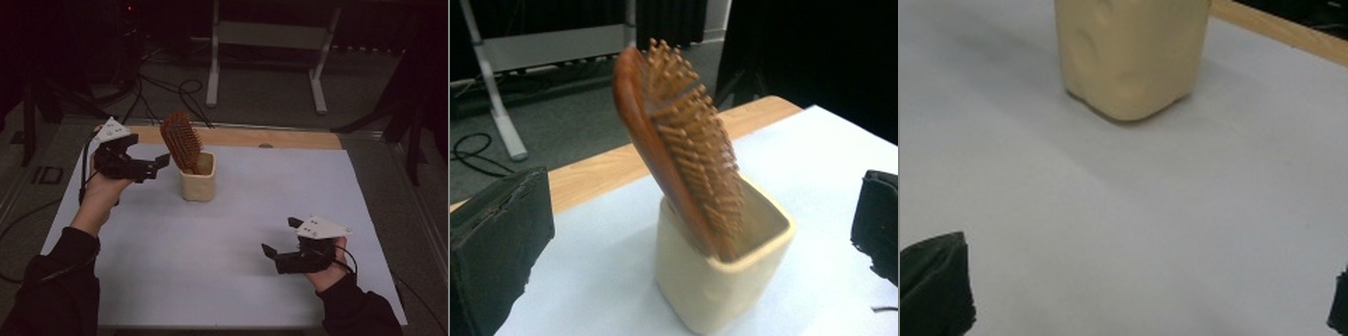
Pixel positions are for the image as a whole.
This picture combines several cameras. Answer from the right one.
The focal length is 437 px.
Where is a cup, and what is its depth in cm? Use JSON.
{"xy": [1132, 51], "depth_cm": 26.1}
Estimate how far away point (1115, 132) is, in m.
0.302
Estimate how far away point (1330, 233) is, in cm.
24.3
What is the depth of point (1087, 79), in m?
0.295
